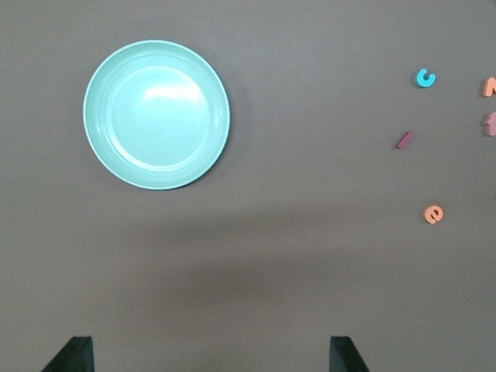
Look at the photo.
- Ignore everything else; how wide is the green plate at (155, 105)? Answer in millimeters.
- About 195 millimeters.
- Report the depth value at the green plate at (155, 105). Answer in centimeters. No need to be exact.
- About 55 centimeters.
